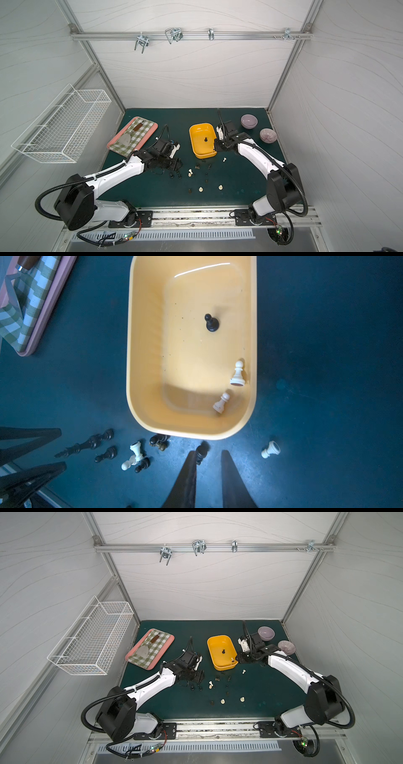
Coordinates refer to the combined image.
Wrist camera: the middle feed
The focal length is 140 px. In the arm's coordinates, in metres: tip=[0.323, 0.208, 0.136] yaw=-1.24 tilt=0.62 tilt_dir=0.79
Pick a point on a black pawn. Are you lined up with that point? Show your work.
Black pawn: at (210, 322)
Going straight down, the gripper lands at: (220, 436)
Offset right in the picture: about -0.021 m
Offset up in the picture: about 0.139 m
Picture right, in the arm's axes = (cos(yaw), sin(yaw)) = (cos(-1.24), sin(-1.24)) = (0.325, -0.946)
Picture up, in the arm's axes = (-sin(yaw), cos(yaw)) = (0.946, 0.325)
Move = offset right * picture right + offset up * picture up = -0.021 * (0.325, -0.946) + 0.139 * (0.946, 0.325) = (0.125, 0.065) m
Target = tip + move = (0.323, 0.208) + (0.125, 0.065) = (0.448, 0.273) m
Distance to move = sqrt(0.125^2 + 0.065^2) = 0.141 m
Lined up (within 0.02 m)? 0.141 >= 0.02, so no
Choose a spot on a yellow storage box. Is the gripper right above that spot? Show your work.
Yellow storage box: at (128, 365)
Going straight down, the gripper lands at: (220, 436)
Offset right in the picture: about -0.122 m
Offset up in the picture: about 0.077 m
Picture right, in the arm's axes = (cos(yaw), sin(yaw)) = (cos(-1.24), sin(-1.24)) = (0.325, -0.946)
Picture up, in the arm's axes = (-sin(yaw), cos(yaw)) = (0.946, 0.325)
Move = offset right * picture right + offset up * picture up = -0.122 * (0.325, -0.946) + 0.077 * (0.946, 0.325) = (0.033, 0.140) m
Target = tip + move = (0.323, 0.208) + (0.033, 0.140) = (0.356, 0.348) m
Distance to move = sqrt(0.033^2 + 0.140^2) = 0.144 m
Lined up (within 0.02 m)? 0.144 >= 0.02, so no
